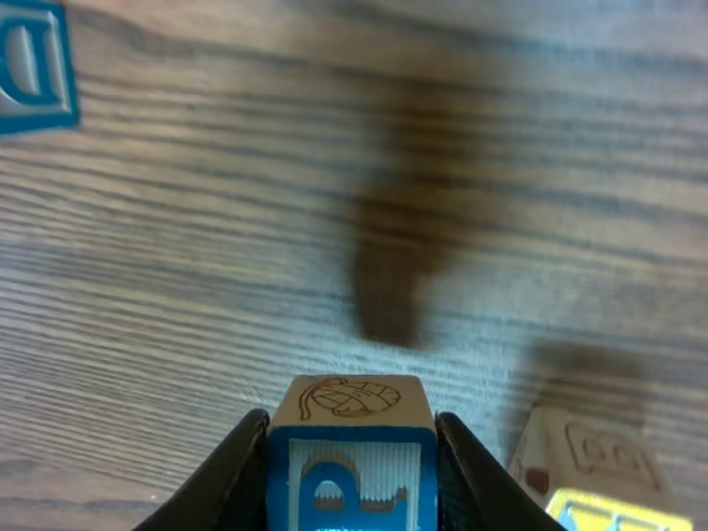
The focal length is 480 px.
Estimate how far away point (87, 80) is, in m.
0.12
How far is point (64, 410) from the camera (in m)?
0.17
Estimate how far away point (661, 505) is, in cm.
10.4
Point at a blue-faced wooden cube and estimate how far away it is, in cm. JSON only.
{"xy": [353, 435], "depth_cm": 8.0}
